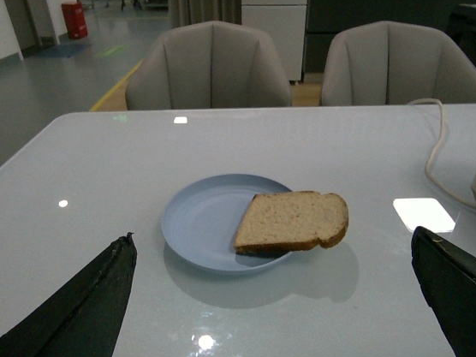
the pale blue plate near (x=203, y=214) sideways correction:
Left 5.2cm.
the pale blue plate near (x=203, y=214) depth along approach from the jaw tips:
31.4cm.
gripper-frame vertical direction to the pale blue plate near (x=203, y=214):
Down.
